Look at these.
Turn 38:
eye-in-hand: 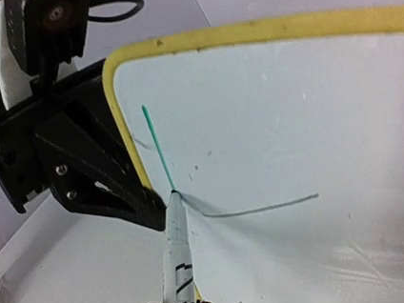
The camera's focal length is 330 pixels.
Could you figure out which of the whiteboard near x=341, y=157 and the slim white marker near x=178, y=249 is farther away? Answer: In this photo, of the whiteboard near x=341, y=157 and the slim white marker near x=178, y=249, the more distant one is the slim white marker.
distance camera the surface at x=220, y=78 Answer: The camera's distance to the surface at x=220, y=78 comes out to 3.6 inches.
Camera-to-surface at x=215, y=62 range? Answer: Along the camera's viewing axis, the surface at x=215, y=62 is 3.5 inches out.
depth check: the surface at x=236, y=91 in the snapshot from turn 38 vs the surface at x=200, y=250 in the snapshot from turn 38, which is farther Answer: Between the surface at x=236, y=91 in the snapshot from turn 38 and the surface at x=200, y=250 in the snapshot from turn 38, the one lying at greater depth is the surface at x=200, y=250 in the snapshot from turn 38.
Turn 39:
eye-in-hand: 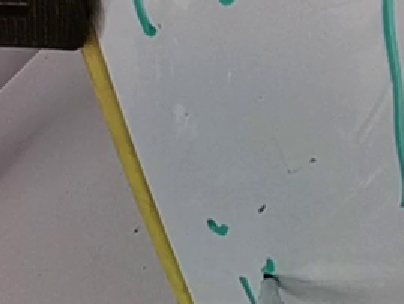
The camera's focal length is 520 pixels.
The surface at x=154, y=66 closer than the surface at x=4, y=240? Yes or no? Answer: Yes
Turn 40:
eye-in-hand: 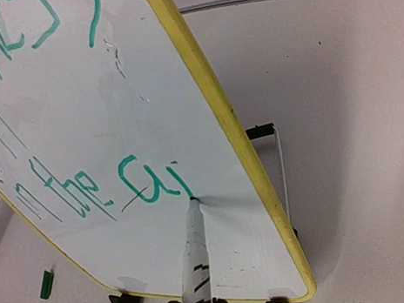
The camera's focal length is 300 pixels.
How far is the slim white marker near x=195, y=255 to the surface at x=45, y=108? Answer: The distance from the slim white marker near x=195, y=255 to the surface at x=45, y=108 is 3.8 inches.
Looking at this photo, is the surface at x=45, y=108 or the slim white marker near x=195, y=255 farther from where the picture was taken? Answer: Checking the surface at x=45, y=108 against the slim white marker near x=195, y=255, the farther from the camera turns out to be the surface at x=45, y=108.
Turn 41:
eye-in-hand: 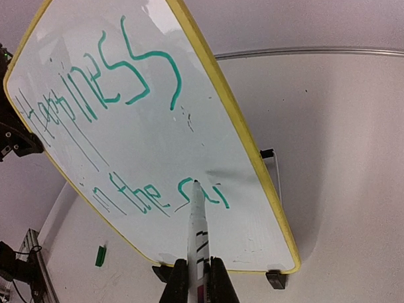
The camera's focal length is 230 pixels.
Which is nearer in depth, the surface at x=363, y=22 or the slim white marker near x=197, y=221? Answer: Of the slim white marker near x=197, y=221 and the surface at x=363, y=22, the one nearer the lens is the slim white marker near x=197, y=221.
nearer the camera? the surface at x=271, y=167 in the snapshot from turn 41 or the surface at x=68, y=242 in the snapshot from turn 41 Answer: When the surface at x=271, y=167 in the snapshot from turn 41 and the surface at x=68, y=242 in the snapshot from turn 41 are compared by distance to the camera, the closer is the surface at x=271, y=167 in the snapshot from turn 41.
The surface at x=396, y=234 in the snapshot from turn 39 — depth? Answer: The camera is separated from the surface at x=396, y=234 in the snapshot from turn 39 by 4.3 inches.
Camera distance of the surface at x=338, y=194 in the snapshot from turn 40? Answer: Relative to the camera, the surface at x=338, y=194 in the snapshot from turn 40 sits at a depth of 8.8 inches.
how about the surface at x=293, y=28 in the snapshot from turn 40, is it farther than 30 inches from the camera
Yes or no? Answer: No
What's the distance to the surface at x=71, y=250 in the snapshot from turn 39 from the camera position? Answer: The picture puts the surface at x=71, y=250 in the snapshot from turn 39 at a depth of 15.4 inches.
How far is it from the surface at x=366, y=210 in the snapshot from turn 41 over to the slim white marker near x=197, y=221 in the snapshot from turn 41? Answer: Taking depth into account, the surface at x=366, y=210 in the snapshot from turn 41 and the slim white marker near x=197, y=221 in the snapshot from turn 41 are 8.0 inches apart.
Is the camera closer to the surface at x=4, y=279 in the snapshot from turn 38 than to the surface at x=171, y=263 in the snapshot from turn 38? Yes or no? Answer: No
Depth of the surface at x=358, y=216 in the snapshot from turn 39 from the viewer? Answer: The distance from the camera to the surface at x=358, y=216 in the snapshot from turn 39 is 4.4 inches.
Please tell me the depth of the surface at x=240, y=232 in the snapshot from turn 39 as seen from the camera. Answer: The estimated depth of the surface at x=240, y=232 in the snapshot from turn 39 from the camera is 5.1 inches.
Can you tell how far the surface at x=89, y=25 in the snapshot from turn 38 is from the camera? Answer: The surface at x=89, y=25 in the snapshot from turn 38 lies at roughly 23.6 inches from the camera.
